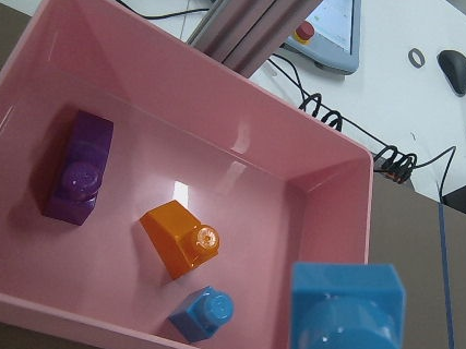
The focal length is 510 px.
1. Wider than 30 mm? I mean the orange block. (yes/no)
Yes.
